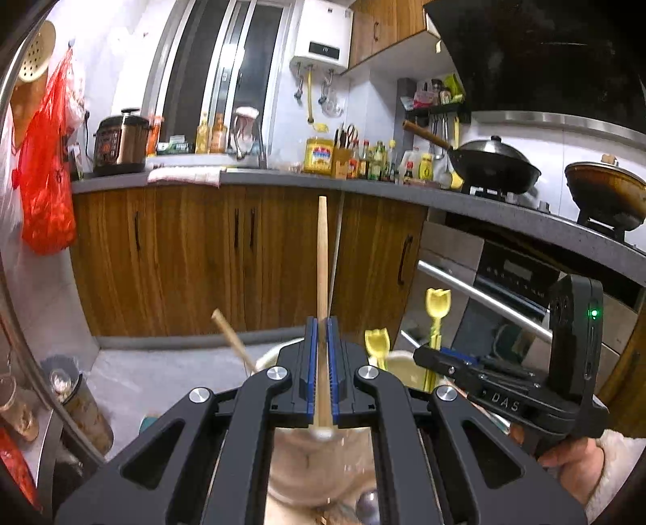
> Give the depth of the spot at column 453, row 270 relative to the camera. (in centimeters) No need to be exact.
The spot at column 453, row 270 sits about 54cm away.
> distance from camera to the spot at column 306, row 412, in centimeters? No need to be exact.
Depth: 7cm.
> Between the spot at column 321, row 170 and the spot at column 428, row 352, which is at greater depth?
Probably the spot at column 321, row 170.
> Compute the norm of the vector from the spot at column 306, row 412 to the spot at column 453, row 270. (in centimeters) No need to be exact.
I get 57cm.
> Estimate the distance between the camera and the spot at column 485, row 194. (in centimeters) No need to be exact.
The depth is 70cm.
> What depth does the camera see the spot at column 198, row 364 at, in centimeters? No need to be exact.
94cm, roughly.
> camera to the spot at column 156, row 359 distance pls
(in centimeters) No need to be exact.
I'd estimate 89cm.
